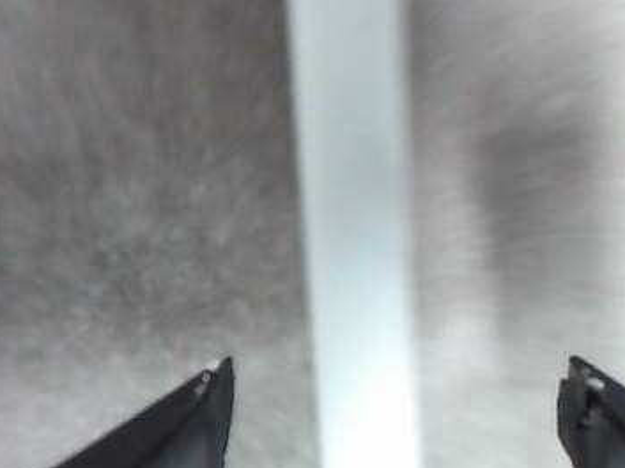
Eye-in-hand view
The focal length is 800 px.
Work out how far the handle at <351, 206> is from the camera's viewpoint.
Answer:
In camera coordinates, the handle at <351, 206> has a depth of 15.8cm.
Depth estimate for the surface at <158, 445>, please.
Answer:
From the lens, the surface at <158, 445> is about 10.4cm away.
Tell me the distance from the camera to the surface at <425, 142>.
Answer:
Relative to the camera, the surface at <425, 142> sits at a depth of 16.1cm.
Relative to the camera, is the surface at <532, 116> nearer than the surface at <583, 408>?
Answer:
Nope.
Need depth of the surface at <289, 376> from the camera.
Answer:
From the viewpoint of this photo, the surface at <289, 376> is 15.9cm away.
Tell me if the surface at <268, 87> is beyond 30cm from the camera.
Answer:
Nope.
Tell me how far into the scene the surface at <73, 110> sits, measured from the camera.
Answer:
Seen from the camera, the surface at <73, 110> lies at a depth of 15.2cm.
